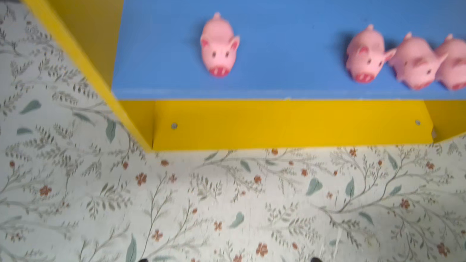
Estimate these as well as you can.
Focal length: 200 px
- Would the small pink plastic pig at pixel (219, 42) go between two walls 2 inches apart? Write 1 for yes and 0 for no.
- 1
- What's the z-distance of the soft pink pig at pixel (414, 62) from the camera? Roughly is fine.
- About 8 inches.
